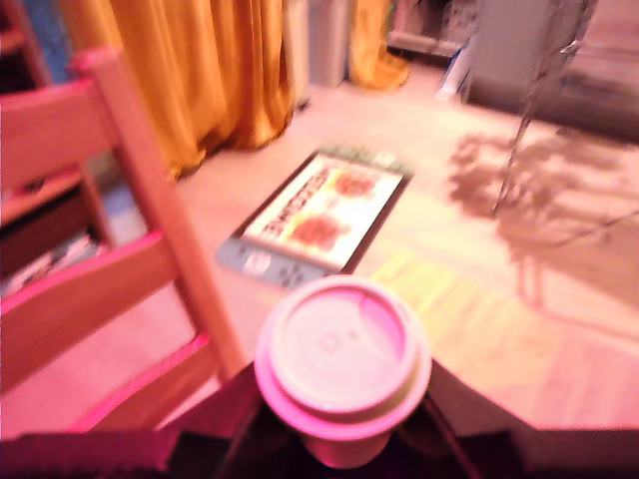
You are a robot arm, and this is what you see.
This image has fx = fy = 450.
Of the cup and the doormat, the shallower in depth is the cup.
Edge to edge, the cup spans three centimetres.
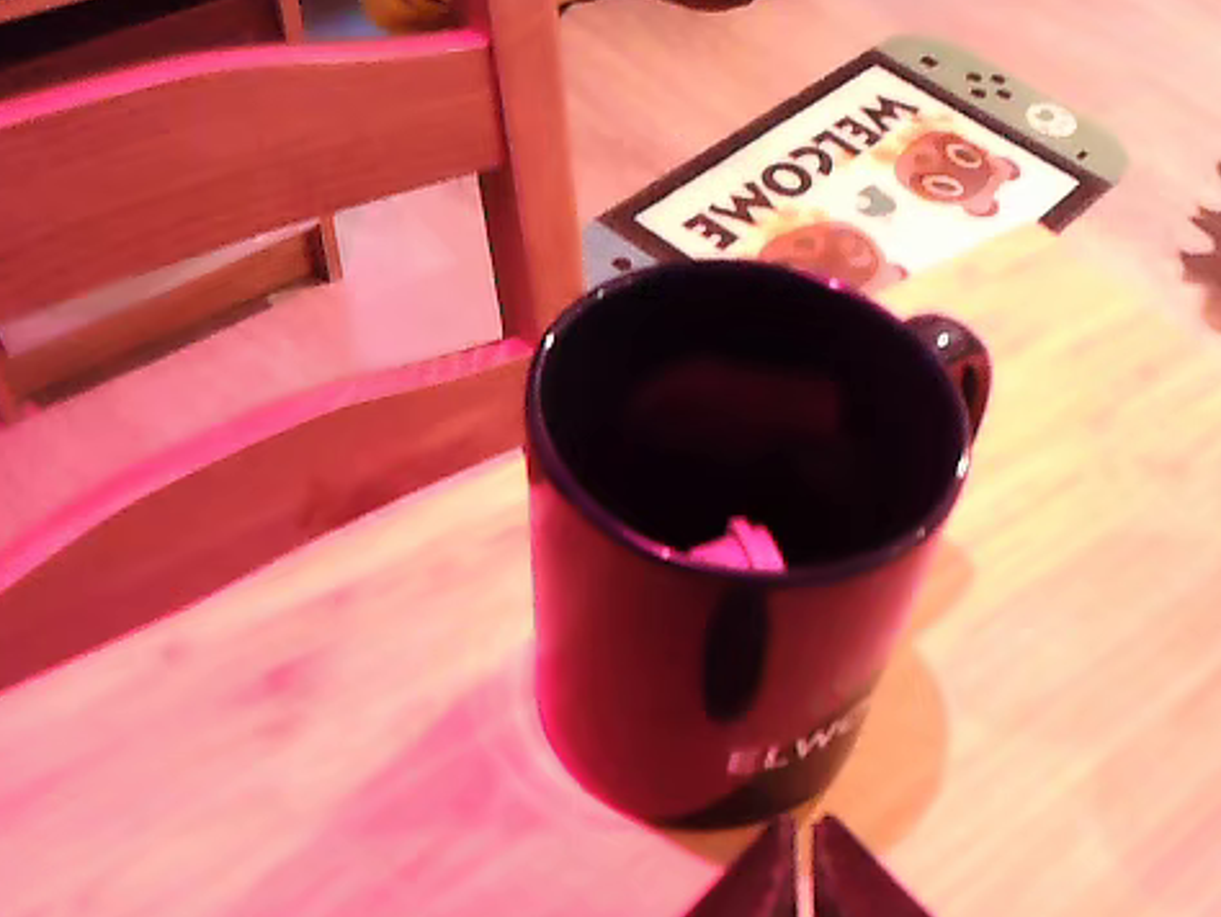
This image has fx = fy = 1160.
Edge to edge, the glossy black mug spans seven centimetres.
